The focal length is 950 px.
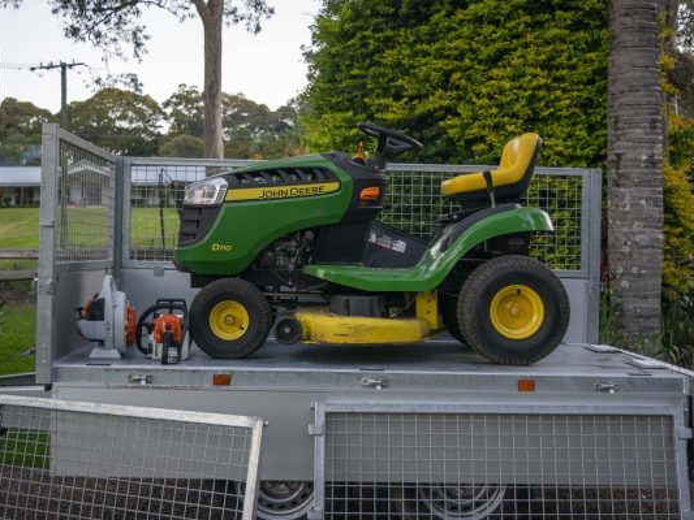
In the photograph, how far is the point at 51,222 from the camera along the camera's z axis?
15.1 ft

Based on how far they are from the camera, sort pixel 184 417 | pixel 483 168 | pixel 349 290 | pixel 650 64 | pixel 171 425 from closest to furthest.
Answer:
pixel 184 417 < pixel 171 425 < pixel 349 290 < pixel 483 168 < pixel 650 64

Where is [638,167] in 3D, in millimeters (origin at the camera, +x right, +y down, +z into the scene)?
(2539, -811, 8267)

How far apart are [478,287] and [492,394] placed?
2.06 ft

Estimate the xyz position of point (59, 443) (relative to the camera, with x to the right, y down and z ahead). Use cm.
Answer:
(-132, 85, 435)

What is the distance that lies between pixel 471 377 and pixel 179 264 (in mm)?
1770

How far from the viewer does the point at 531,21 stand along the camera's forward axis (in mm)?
9197

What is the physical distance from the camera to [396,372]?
4.53 meters

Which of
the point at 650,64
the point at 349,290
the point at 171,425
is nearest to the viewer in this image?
the point at 171,425

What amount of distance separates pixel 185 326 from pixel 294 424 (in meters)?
0.88

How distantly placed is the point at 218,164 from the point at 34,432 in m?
2.11

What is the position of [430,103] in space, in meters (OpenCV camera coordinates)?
(0.81, -1.52, 9.20)

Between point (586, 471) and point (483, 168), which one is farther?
point (483, 168)

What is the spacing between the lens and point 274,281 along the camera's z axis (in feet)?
17.3

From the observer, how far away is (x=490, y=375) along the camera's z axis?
14.9ft

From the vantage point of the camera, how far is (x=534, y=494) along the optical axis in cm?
549

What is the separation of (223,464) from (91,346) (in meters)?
1.51

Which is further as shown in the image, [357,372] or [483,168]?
[483,168]

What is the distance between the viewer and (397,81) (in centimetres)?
945

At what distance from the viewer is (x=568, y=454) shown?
440 cm

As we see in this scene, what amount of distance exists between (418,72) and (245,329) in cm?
499

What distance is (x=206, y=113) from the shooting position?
49.7ft

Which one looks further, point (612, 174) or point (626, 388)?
point (612, 174)
